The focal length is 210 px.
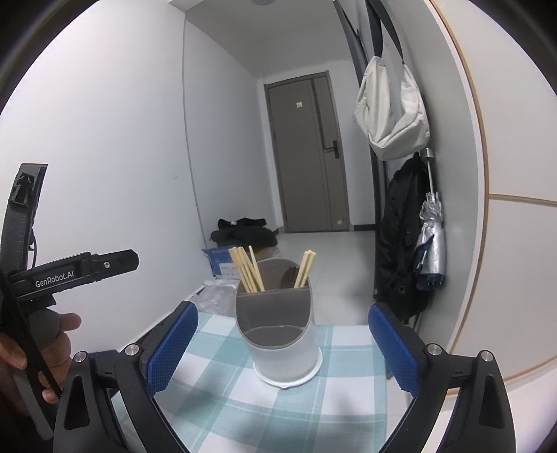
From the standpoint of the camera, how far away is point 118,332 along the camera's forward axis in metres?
0.76

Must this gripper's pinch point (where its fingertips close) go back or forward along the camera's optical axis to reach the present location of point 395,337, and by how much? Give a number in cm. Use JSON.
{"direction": "back", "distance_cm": 5.4}

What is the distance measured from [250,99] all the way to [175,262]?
204.7 cm

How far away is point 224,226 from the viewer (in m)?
1.58

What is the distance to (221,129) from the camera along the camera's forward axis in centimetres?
164.2

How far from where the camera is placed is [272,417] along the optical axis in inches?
9.04

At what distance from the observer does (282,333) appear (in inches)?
10.71

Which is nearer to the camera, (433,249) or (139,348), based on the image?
(139,348)

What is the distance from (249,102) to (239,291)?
97.88 inches

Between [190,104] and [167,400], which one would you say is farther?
[190,104]

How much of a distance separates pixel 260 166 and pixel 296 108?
872 millimetres

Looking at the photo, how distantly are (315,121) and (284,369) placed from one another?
259.5 cm

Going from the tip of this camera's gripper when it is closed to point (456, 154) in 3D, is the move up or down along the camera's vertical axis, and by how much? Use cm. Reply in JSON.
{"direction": "up", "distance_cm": 20.5}

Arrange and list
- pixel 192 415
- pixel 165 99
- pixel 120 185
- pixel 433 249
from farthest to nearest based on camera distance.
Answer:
pixel 165 99
pixel 120 185
pixel 433 249
pixel 192 415

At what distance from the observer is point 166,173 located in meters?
1.12

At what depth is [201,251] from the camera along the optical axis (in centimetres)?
143.7

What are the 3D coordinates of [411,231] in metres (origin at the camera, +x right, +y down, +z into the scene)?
(0.311, -0.025, 0.461)

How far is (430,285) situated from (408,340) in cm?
45.0

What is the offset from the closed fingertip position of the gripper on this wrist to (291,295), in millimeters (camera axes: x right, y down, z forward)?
(9, 39, 167)

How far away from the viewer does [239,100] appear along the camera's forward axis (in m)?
1.90

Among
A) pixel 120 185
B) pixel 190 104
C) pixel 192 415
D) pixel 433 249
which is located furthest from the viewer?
pixel 190 104

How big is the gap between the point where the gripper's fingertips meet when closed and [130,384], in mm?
100

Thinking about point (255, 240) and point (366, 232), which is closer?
point (255, 240)

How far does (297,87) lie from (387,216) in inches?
98.30

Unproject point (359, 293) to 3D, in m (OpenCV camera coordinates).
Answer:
(0.461, 0.316, 1.239)

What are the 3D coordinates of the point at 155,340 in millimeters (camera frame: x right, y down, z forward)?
(-52, 40, 69)

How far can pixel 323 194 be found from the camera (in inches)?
99.91
